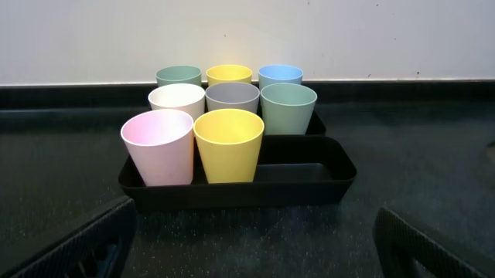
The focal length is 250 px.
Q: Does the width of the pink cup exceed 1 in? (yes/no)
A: yes
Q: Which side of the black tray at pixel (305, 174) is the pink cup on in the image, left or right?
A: left
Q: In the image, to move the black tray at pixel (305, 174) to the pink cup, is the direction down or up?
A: up
